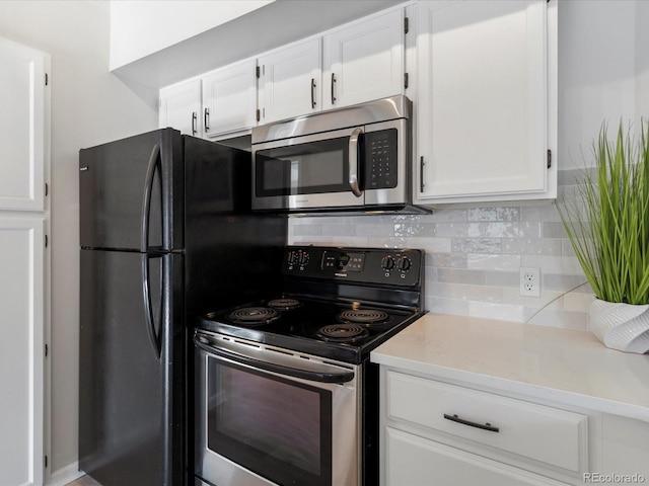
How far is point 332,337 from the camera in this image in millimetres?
1264

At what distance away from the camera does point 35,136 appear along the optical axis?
1.74m

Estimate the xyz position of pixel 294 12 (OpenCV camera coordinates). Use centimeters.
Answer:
(-12, -95, 153)

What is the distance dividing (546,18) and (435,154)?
532 millimetres

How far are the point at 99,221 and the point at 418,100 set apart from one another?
1554 millimetres

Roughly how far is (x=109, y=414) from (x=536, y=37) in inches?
91.0

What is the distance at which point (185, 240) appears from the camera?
150cm

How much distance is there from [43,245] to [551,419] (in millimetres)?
2138

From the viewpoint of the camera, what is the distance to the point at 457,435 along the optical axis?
1.03 meters

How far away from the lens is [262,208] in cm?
175

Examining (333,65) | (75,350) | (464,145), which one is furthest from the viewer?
(75,350)

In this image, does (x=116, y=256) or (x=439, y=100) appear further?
(x=116, y=256)

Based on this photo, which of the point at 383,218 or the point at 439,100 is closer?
the point at 439,100

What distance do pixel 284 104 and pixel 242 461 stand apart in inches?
60.0

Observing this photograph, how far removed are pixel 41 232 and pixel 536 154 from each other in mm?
2137

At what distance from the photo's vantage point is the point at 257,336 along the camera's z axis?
4.40ft

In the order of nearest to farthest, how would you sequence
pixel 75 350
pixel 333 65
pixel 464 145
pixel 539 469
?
pixel 539 469
pixel 464 145
pixel 333 65
pixel 75 350

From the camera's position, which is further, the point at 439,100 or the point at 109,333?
the point at 109,333

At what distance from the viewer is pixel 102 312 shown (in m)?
1.77

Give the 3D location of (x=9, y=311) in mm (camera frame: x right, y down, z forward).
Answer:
(-1416, 308, 1666)

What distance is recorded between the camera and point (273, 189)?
5.65 feet

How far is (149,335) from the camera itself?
1483mm

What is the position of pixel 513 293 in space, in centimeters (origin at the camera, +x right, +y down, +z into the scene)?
(78, 21, 153)
